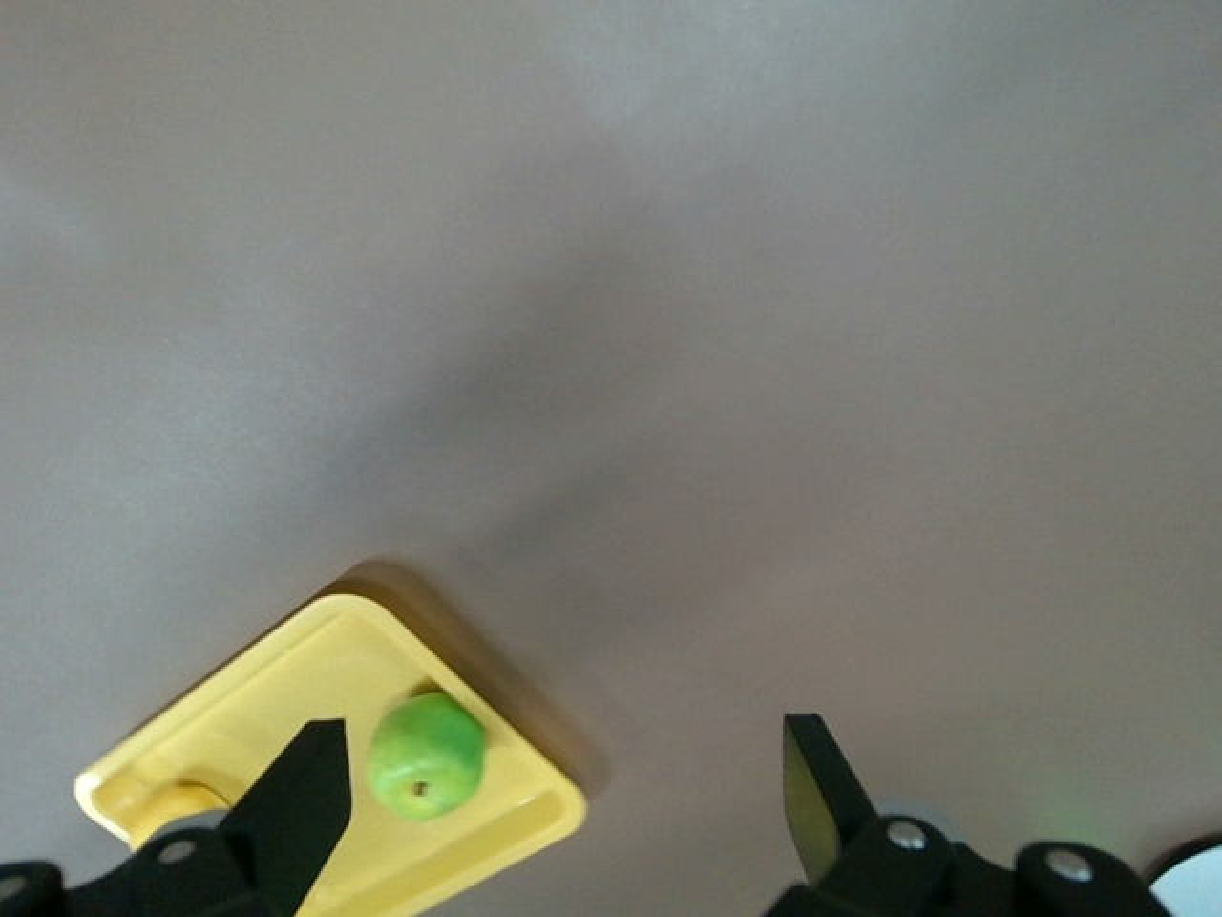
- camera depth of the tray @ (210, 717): 56 centimetres
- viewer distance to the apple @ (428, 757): 49 centimetres
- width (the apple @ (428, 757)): 8 centimetres
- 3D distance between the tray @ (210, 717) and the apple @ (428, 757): 20 centimetres
